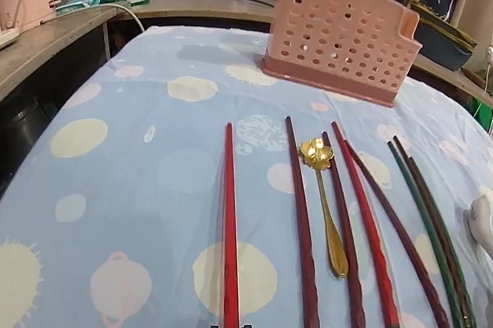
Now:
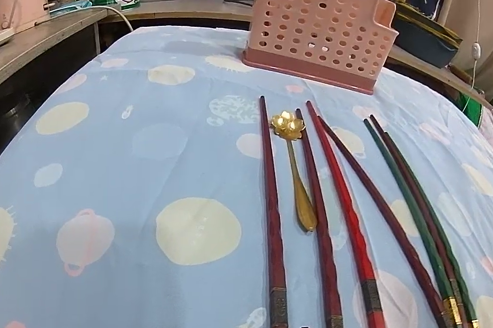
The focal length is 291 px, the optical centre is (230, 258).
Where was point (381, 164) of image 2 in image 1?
[405, 193]
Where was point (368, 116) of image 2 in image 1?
[392, 138]
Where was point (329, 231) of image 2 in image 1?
[358, 276]
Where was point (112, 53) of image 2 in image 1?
[125, 58]
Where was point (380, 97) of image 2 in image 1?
[401, 111]
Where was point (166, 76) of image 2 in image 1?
[186, 91]
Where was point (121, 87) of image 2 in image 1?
[140, 103]
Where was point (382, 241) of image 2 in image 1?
[406, 282]
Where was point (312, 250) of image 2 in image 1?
[343, 298]
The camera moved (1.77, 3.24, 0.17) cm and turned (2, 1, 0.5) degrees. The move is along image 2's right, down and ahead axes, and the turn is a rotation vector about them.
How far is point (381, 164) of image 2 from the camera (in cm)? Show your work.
Same point in image 1: (405, 193)
Lens distortion: too large to triangulate
Depth by eye: about 21.8 cm
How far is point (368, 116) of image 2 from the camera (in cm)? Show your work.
Same point in image 1: (392, 138)
Lens distortion: too large to triangulate
Depth by eye: about 26.4 cm
